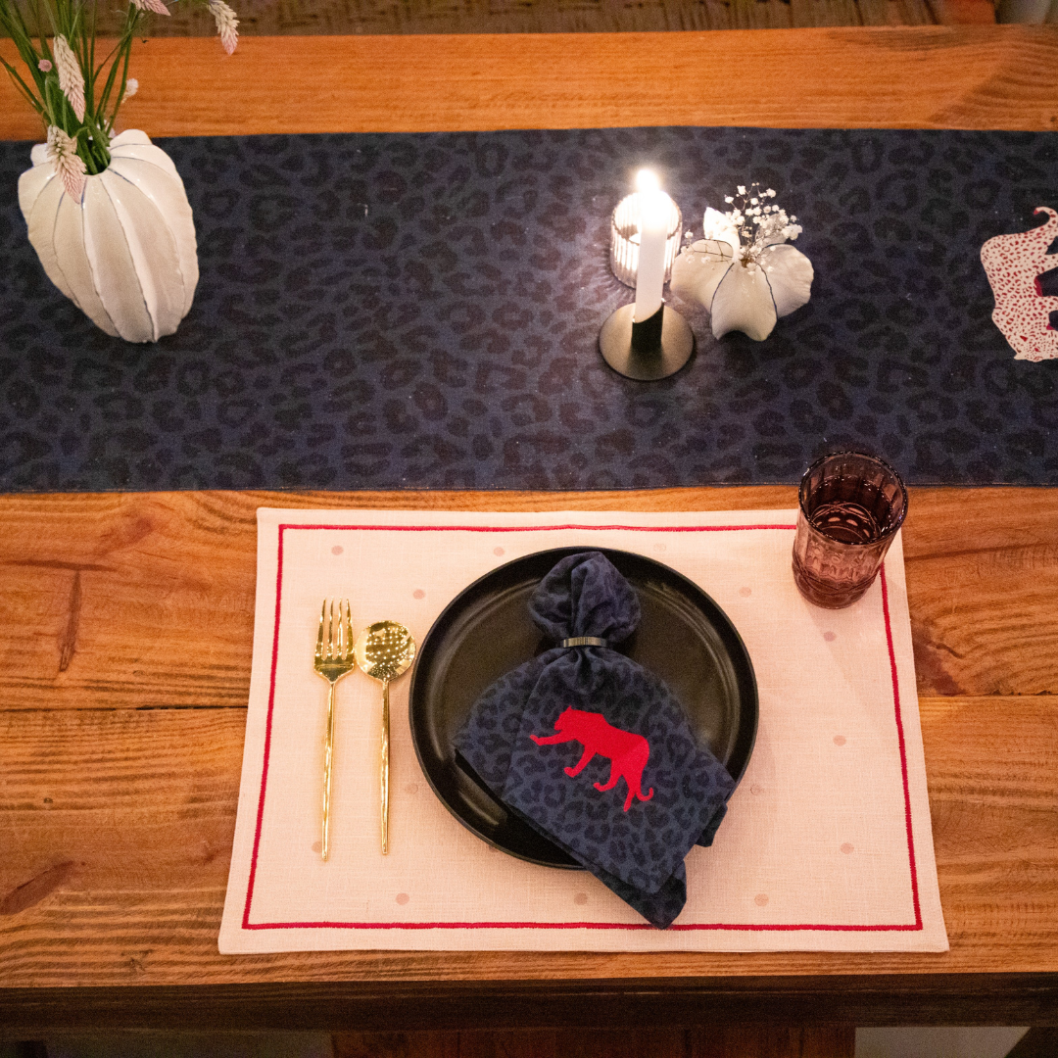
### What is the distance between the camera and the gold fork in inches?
44.4 inches

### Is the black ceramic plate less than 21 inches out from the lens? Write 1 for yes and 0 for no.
0

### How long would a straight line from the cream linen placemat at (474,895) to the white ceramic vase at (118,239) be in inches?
21.5 inches

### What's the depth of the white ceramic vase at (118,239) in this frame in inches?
46.1 inches

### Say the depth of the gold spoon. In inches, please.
44.3 inches

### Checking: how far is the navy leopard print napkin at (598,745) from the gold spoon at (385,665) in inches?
6.6 inches

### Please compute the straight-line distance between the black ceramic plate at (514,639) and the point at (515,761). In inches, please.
3.9 inches

